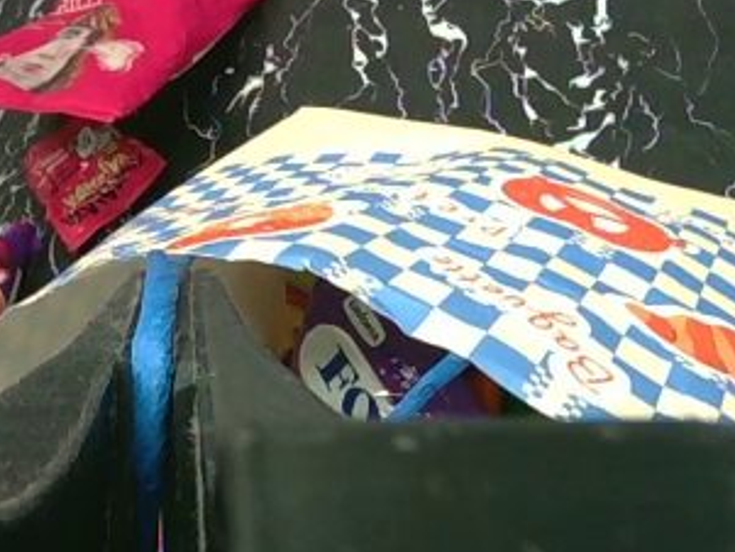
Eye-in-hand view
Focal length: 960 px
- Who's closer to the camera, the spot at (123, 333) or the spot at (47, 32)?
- The spot at (123, 333) is closer to the camera.
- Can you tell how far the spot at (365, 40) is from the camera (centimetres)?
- Around 67.5 centimeters.
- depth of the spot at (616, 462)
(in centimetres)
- That's 3.7 centimeters.
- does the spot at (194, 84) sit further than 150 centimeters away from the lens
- no
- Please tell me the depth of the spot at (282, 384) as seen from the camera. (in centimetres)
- Its depth is about 9.7 centimeters.
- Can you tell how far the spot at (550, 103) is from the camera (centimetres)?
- About 61.5 centimeters.
